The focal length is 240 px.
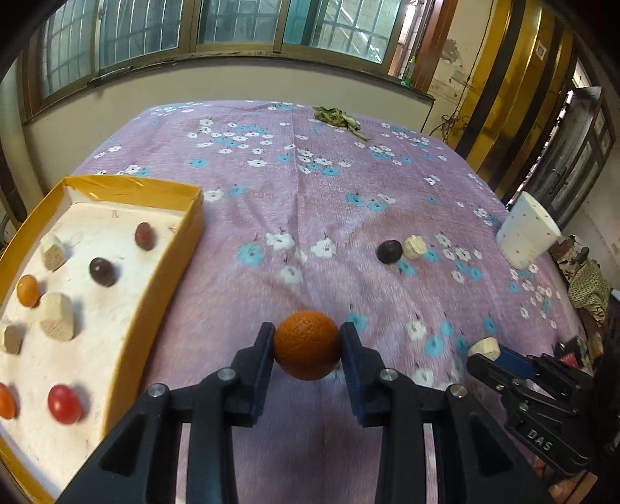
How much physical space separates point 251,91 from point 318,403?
126.3cm

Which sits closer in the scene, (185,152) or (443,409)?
(443,409)

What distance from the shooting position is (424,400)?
0.07 meters

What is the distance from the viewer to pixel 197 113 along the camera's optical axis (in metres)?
0.38

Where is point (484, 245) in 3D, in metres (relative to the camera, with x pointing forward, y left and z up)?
(0.293, -0.277, 0.033)

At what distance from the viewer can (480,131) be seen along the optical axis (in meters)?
0.93

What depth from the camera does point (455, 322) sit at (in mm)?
198

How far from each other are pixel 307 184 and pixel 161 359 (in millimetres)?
245

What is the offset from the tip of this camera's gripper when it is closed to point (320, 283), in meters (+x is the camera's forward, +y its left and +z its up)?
(0.068, -0.012, 0.021)

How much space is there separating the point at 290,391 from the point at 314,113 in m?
0.53

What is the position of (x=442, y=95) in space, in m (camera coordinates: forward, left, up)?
(0.954, -0.800, 1.003)

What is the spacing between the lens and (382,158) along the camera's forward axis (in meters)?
0.39

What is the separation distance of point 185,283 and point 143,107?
4.323ft

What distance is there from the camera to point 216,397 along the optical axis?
0.06 meters

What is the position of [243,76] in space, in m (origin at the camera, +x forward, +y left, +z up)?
(0.847, 0.298, 0.917)

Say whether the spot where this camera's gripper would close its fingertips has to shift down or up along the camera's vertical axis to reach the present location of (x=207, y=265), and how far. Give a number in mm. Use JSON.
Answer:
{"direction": "up", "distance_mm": 36}

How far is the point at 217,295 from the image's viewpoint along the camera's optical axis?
0.18m

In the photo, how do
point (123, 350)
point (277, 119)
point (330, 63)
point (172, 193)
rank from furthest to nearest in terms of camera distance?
point (330, 63) → point (277, 119) → point (172, 193) → point (123, 350)

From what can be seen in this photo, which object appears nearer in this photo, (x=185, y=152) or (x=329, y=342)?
(x=329, y=342)

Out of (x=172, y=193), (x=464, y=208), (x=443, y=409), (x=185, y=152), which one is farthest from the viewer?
(x=464, y=208)

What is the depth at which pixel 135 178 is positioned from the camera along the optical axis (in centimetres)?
18.5

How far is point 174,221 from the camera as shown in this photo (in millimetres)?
211

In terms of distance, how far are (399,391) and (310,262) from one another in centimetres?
15.3

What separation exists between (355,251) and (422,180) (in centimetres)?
25.3

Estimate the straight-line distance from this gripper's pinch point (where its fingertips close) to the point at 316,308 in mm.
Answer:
53

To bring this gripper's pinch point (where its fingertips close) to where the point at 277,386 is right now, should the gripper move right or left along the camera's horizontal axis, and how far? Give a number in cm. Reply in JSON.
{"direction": "left", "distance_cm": 1.9}

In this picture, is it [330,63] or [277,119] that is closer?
[277,119]
